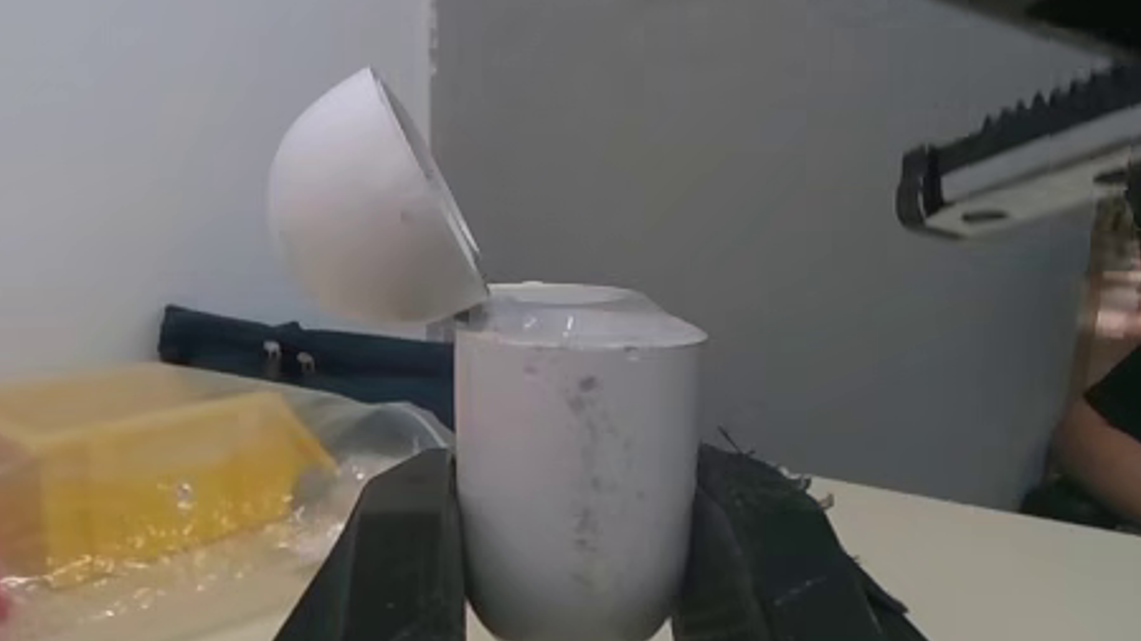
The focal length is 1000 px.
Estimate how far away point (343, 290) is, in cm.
8.3
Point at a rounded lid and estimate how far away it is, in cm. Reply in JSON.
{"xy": [366, 221], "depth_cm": 7.9}
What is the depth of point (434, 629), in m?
0.068
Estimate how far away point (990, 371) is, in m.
0.867
